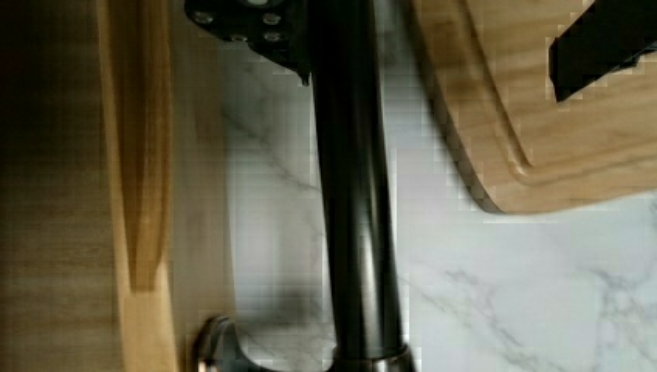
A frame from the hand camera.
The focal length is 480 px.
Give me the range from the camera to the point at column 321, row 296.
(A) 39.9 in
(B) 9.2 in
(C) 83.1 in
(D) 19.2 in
B
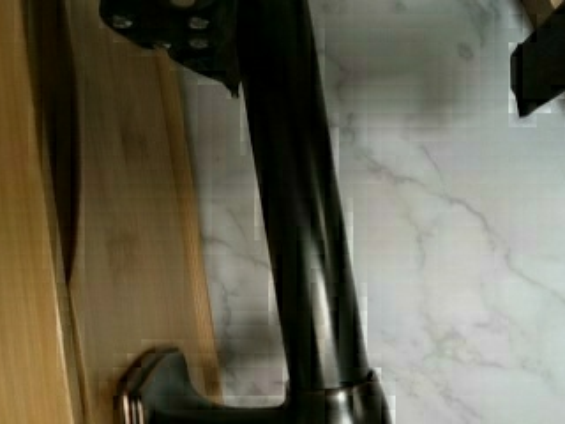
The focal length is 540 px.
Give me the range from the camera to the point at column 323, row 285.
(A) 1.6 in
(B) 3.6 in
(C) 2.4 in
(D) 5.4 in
D
